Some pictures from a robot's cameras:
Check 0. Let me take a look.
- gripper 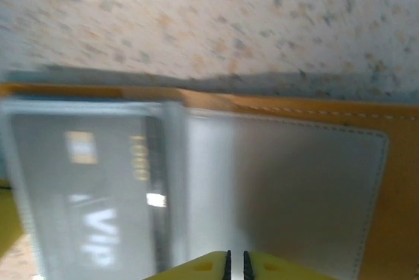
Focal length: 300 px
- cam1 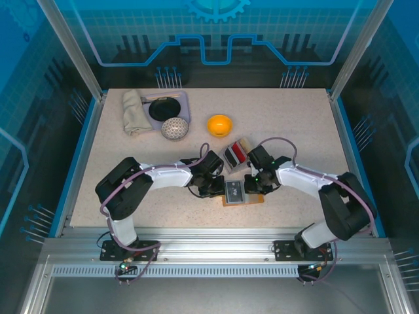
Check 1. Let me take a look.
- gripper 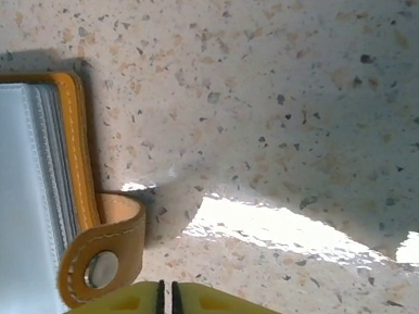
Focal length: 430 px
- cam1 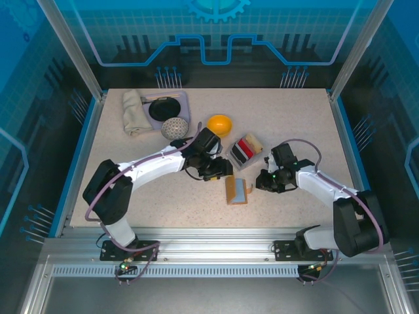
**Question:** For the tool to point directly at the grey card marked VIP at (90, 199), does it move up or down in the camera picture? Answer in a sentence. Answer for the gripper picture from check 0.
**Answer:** In the camera picture, the jaws need to travel toward the grey card marked VIP at (90, 199) by going up.

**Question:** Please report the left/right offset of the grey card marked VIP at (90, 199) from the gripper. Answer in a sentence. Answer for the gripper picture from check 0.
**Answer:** Measured sideways from the fingers, the position of the grey card marked VIP at (90, 199) is 5.2cm to the left.

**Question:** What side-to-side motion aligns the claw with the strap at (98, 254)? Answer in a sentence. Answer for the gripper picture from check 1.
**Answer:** Measured sideways from the fingers, the position of the strap at (98, 254) is 1.8cm to the left.

